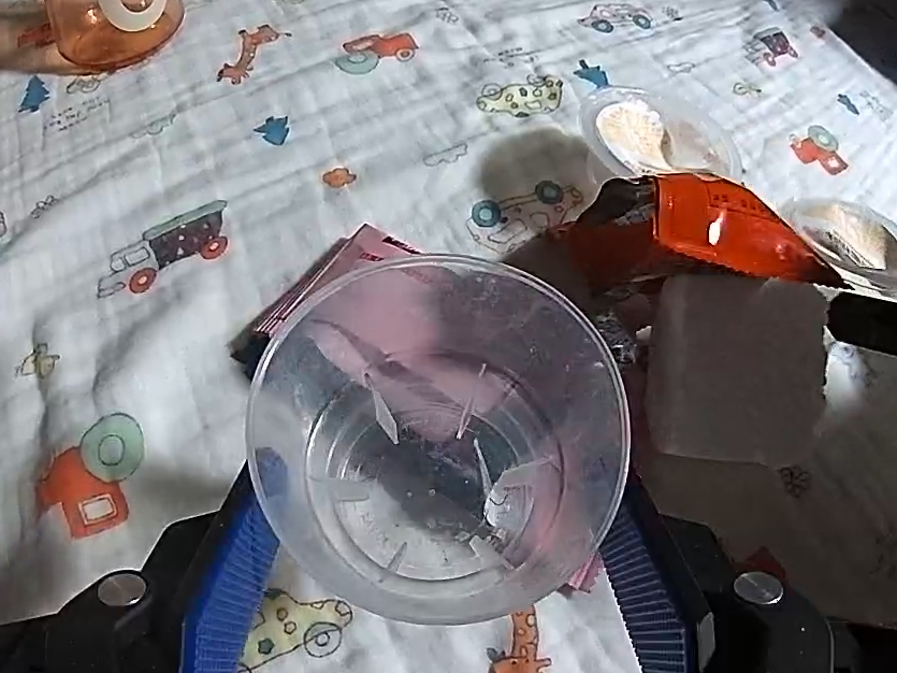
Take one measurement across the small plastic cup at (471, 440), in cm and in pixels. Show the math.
Actual size ~ 6.5 cm
Edge pixels: (247, 440), (628, 440)
Size in the image = 628 - 247 = 381 px
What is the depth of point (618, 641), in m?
0.170
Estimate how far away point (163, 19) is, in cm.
29.8
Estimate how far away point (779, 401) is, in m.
0.163
